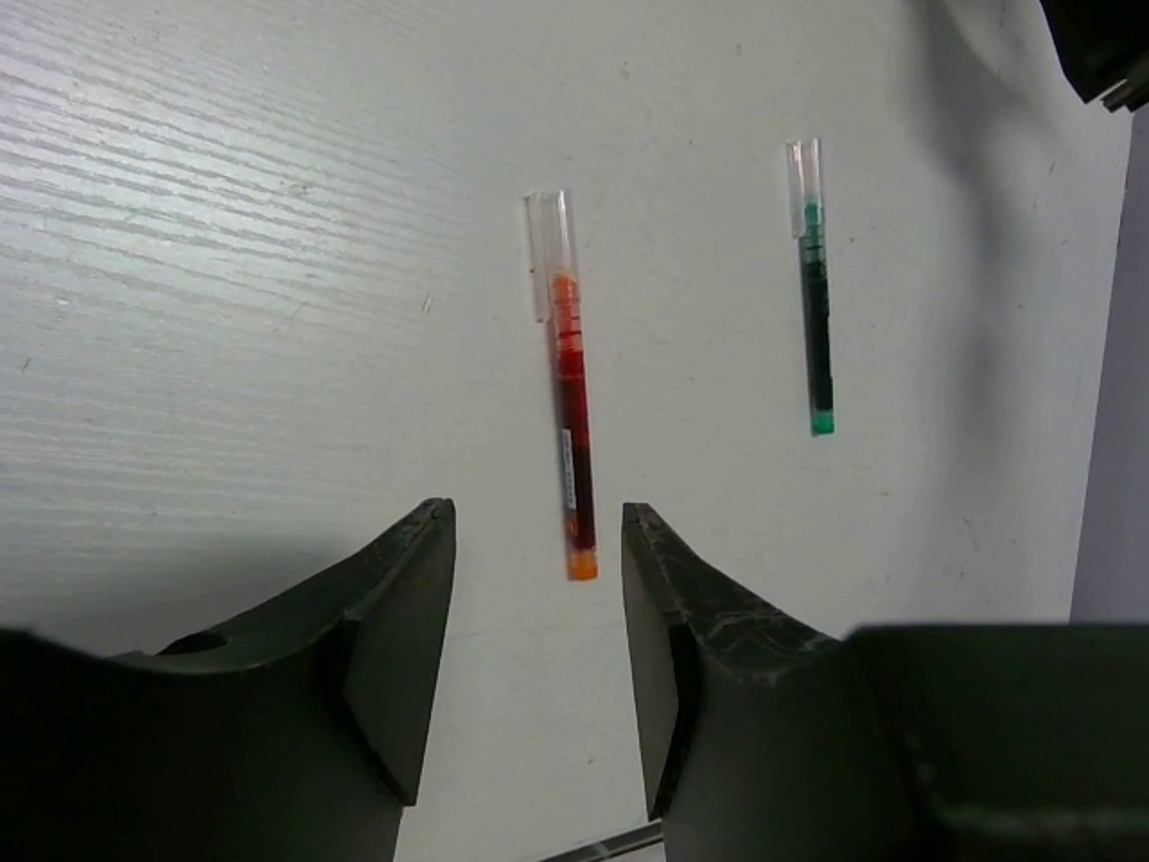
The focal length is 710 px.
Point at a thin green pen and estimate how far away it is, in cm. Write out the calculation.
Location: (817, 306)
Edge pixels: (802, 143), (820, 435)
Apparent size = √((820 − 802)² + (435 − 143)²) = 293 px
Real size ≈ 14.0 cm
Depth = focal length × real size / apparent size = 710 × 14.0 / 293 = 33.9 cm
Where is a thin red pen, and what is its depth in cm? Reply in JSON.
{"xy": [568, 431], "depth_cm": 25.5}
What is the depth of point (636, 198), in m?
0.273
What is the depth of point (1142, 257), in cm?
62.7
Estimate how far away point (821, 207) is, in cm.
33.1
